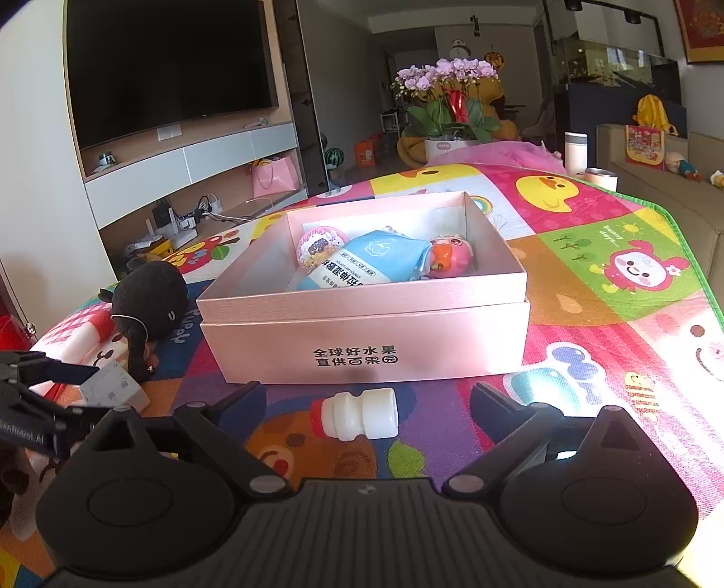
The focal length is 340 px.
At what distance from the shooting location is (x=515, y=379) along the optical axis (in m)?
0.188

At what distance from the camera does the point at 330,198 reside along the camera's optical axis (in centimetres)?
56.3

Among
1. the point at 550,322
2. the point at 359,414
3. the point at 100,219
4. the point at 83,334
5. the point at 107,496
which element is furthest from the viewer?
the point at 100,219

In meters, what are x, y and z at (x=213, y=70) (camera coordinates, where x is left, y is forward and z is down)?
(0.891, 1.459, -1.363)

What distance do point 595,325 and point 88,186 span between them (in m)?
1.449

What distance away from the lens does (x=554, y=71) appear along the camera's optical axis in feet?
5.602

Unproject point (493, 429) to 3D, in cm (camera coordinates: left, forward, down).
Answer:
(-4.3, 10.3, 4.2)

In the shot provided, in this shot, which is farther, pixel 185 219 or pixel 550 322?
pixel 185 219

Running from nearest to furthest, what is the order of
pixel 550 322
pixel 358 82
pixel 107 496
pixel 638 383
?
pixel 107 496
pixel 638 383
pixel 550 322
pixel 358 82

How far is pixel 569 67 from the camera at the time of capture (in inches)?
59.82

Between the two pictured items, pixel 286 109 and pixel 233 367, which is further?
pixel 286 109

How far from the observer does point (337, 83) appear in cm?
347.6

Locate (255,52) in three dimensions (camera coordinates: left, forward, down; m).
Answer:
(0.768, 1.744, -1.737)

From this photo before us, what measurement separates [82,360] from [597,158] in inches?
93.10

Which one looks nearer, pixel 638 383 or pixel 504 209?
pixel 638 383

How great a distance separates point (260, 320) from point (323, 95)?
151.42 inches

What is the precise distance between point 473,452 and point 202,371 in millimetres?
203

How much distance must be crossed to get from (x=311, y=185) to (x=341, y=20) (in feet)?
9.633

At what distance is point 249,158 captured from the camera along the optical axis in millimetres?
1800

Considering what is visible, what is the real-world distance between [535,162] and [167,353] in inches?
29.81

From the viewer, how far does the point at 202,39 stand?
1299 millimetres

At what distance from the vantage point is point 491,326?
0.571 feet

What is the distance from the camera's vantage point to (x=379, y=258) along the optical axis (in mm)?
242
